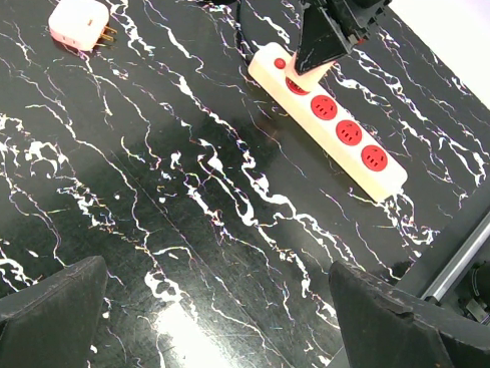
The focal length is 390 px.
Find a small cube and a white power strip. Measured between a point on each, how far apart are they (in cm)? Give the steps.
Small cube: pixel (77, 21), depth ≈ 46.1 cm
White power strip: pixel (316, 111), depth ≈ 48.8 cm
Offset across the image ≈ 30.6 cm
Depth offset = 48.8 - 46.1 = 2.7 cm
Total distance = √(offset across the image² + depth offset²) = √(30.6² + 2.7²) = 30.7 cm
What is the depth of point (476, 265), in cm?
49.8
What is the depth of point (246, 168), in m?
0.474
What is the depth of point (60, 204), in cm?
40.9
